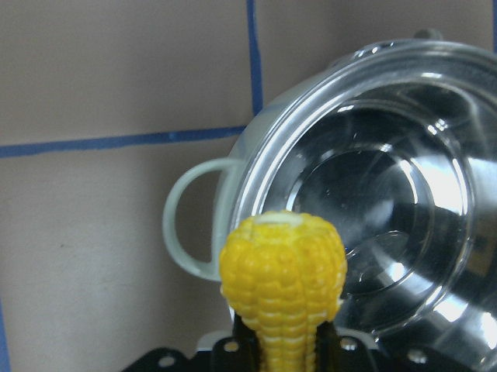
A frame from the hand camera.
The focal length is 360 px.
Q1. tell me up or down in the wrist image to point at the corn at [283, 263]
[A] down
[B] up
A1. B

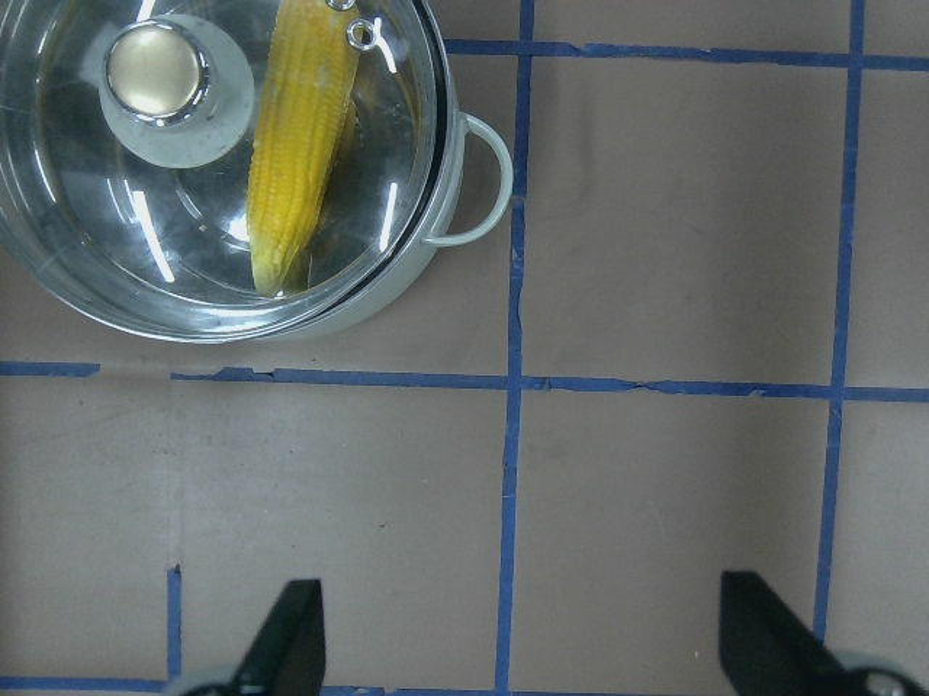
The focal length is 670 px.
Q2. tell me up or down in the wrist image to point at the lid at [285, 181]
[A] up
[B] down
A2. A

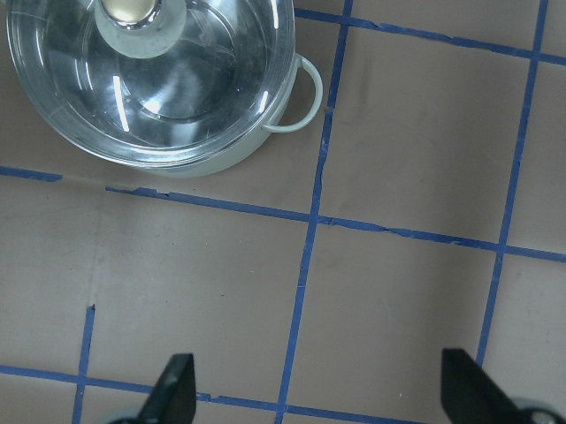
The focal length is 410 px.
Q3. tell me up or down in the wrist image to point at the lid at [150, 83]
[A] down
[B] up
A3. B

